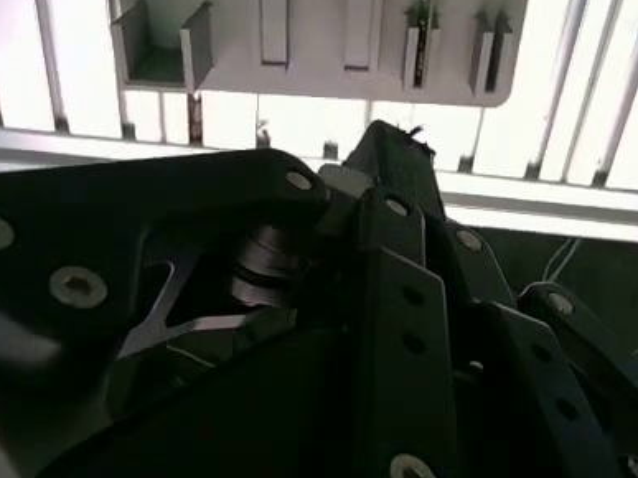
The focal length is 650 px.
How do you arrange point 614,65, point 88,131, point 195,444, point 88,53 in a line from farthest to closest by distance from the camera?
point 88,131, point 88,53, point 614,65, point 195,444

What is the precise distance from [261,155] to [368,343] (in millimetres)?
45

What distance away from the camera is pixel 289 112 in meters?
0.369

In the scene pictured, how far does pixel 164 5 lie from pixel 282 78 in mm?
71

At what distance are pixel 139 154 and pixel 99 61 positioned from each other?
5.9 cm

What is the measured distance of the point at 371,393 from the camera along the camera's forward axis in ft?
0.239

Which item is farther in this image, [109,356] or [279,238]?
[279,238]

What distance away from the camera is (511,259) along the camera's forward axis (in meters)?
1.428

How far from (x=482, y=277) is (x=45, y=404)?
7.4 centimetres

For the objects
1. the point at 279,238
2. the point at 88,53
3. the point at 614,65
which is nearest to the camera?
the point at 279,238

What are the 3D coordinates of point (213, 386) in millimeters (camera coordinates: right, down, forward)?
(-12, 16, 75)

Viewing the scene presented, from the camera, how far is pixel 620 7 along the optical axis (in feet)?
1.045

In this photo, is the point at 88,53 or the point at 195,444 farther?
the point at 88,53

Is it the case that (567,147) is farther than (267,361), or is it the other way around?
(567,147)

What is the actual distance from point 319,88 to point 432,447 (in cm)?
29.9

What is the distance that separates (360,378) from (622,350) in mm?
61

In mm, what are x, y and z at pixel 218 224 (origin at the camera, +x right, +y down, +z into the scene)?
(-15, -2, 99)

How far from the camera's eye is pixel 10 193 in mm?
81

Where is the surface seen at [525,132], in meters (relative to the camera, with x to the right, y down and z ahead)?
(0.117, -0.061, 0.364)

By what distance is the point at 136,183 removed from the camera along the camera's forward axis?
93mm

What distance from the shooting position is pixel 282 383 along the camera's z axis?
0.258 ft

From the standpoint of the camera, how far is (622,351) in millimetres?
112

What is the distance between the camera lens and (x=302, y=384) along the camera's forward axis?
80 mm
